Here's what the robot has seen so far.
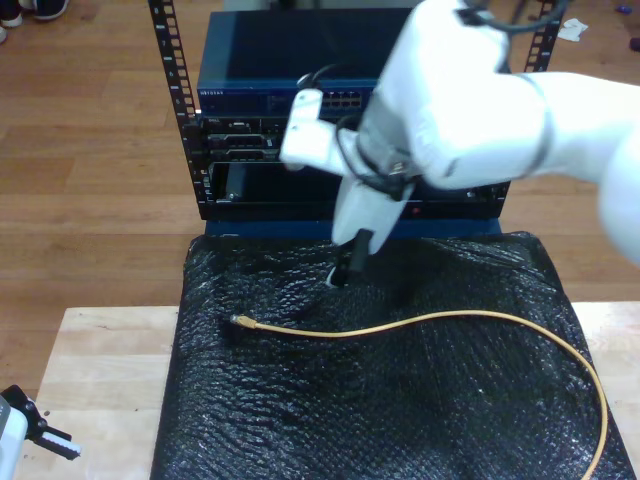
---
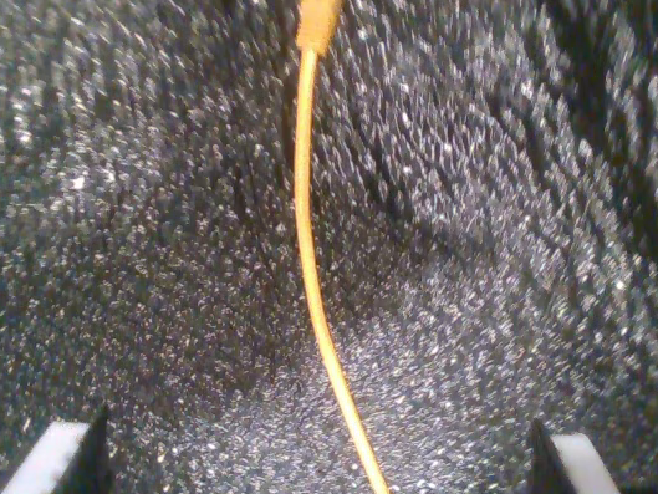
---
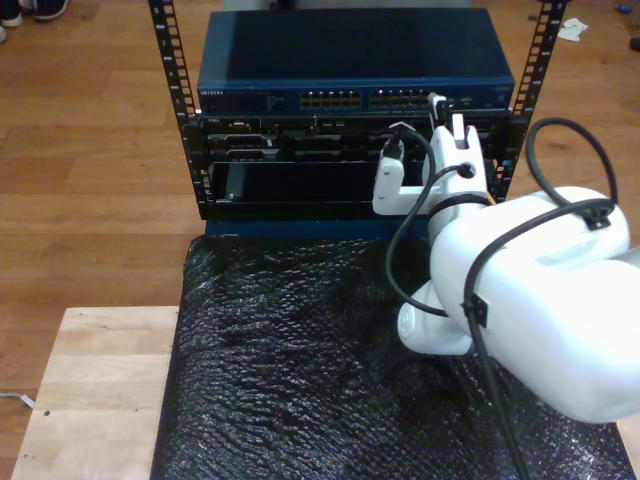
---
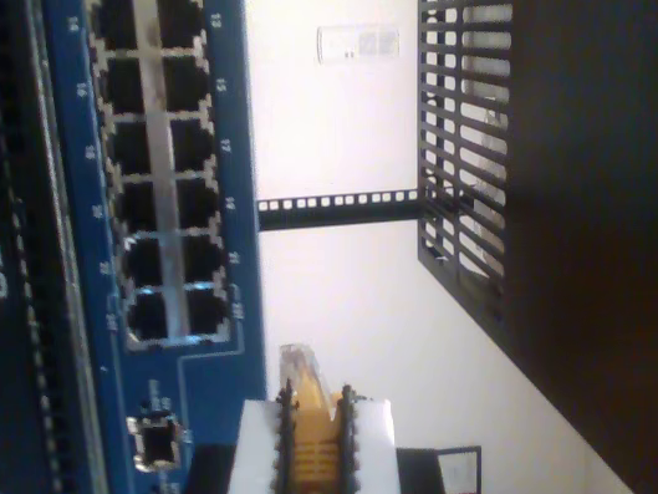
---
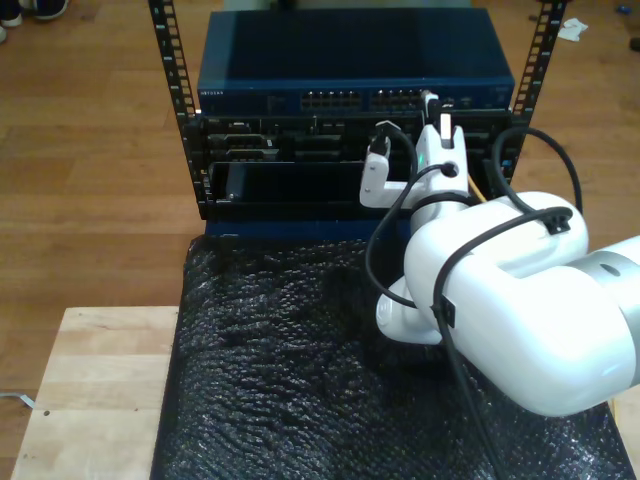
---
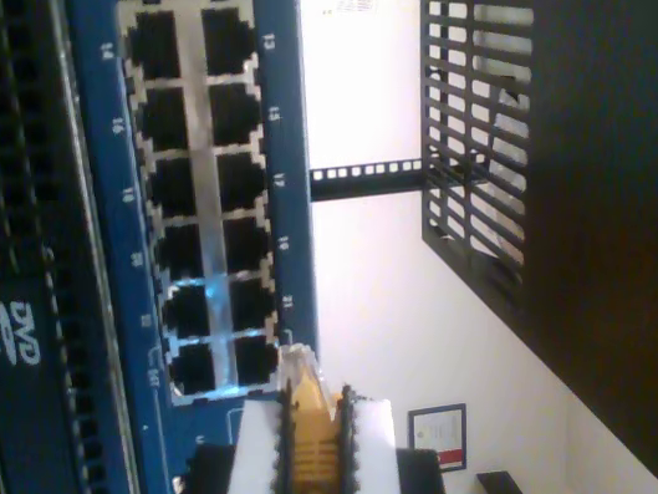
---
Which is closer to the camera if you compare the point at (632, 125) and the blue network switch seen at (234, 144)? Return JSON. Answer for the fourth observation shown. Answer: {"value": "blue network switch seen at (234, 144)"}
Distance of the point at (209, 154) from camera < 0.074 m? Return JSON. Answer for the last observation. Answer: {"value": false}
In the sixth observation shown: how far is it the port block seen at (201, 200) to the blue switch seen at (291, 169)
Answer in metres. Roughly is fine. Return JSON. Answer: {"value_m": 0.02}
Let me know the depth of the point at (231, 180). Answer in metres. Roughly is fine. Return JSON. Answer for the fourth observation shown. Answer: {"value_m": 0.18}
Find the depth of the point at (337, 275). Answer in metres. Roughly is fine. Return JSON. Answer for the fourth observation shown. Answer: {"value_m": 3.29}
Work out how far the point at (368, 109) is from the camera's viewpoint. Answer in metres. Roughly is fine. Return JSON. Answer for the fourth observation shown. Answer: {"value_m": 2.65}
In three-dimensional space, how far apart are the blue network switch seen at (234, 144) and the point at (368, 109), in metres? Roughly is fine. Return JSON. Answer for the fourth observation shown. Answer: {"value_m": 2.52}
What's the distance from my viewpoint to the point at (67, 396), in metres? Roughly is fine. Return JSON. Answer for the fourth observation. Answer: {"value_m": 0.18}
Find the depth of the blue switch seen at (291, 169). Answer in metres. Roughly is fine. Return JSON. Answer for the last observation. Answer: {"value_m": 0.16}
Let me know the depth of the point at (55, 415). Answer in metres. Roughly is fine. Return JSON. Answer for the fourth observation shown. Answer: {"value_m": 0.18}
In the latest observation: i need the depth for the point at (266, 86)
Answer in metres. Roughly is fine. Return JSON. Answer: {"value_m": 0.15}
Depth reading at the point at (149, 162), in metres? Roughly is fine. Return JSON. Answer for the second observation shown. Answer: {"value_m": 0.31}
